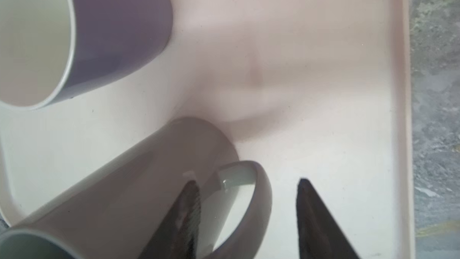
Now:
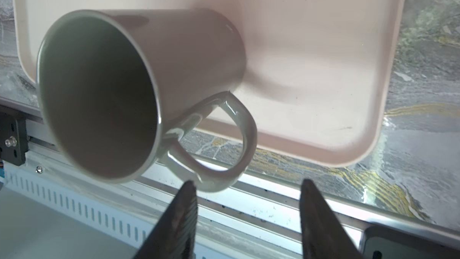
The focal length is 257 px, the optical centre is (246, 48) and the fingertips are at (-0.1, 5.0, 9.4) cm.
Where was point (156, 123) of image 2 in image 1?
out of view
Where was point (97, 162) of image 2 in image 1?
out of view
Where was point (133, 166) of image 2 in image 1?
out of view
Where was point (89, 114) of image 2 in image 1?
out of view
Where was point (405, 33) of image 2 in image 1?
[418, 145]
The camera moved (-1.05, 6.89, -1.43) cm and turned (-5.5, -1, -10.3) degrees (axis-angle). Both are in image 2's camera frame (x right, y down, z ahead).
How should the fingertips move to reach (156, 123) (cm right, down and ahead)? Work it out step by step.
Same point in image 1: out of view, so can't triangulate
Estimated depth ~ 17.4 cm
Right of the camera ~ -6.1 cm
Down from the camera ~ 4.7 cm
Offset = (right, down, depth) - fingertips = (-6.1, 4.7, 17.4) - (-0.1, 5.0, 9.4) = (-6.0, -0.3, 8.0) cm
Between the fingers? no
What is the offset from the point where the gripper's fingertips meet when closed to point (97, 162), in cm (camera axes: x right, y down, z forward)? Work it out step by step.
Same point in image 1: out of view, so can't triangulate
Estimated depth ~ 13.4 cm
Right of the camera ~ -7.8 cm
Down from the camera ~ 5.6 cm
Offset = (right, down, depth) - fingertips = (-7.8, 5.6, 13.4) - (-0.1, 5.0, 9.4) = (-7.7, 0.6, 4.0) cm
Between the fingers? no
